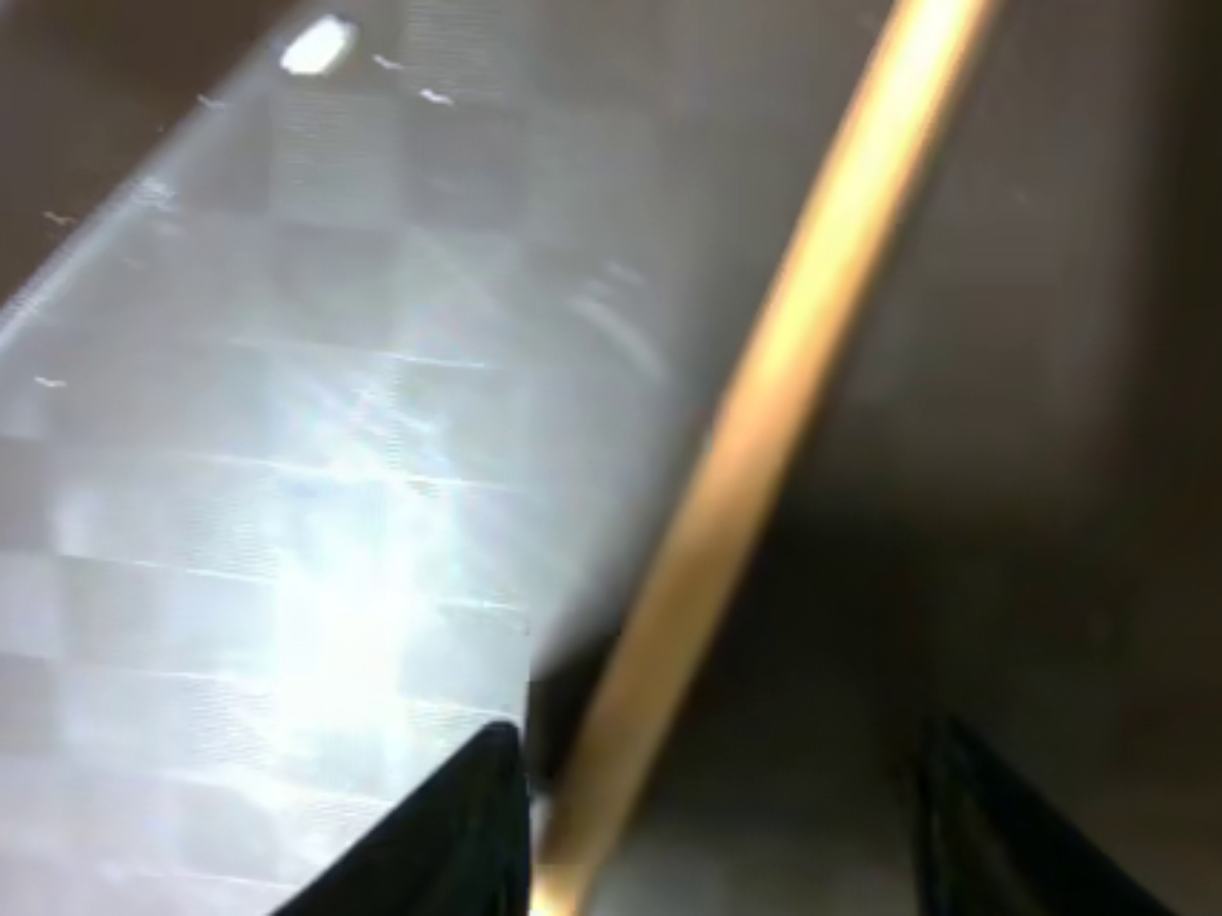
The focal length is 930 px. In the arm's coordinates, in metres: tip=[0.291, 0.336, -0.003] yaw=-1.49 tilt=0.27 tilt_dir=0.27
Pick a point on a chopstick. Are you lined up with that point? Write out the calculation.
Chopstick: at (782, 379)
Where the gripper would land: (705, 767)
Gap right in the image ~ 0.007 m
Gap up in the image ~ 0.043 m
Image right, in the arm's axes = (cos(yaw), sin(yaw)) = (cos(-1.49), sin(-1.49)) = (0.081, -0.997)
Image up, in the arm's axes = (-sin(yaw), cos(yaw)) = (0.997, 0.081)
Move = gap right * image right + gap up * image up = 0.007 * (0.081, -0.997) + 0.043 * (0.997, 0.081) = (0.043, -0.003) m
Target = tip + move = (0.291, 0.336) + (0.043, -0.003) = (0.334, 0.333) m
Length of the move = sqrt(0.043**2 + (-0.003)**2) = 0.043 m
Lined up (within 0.02 m)? 0.043 >= 0.02, so no
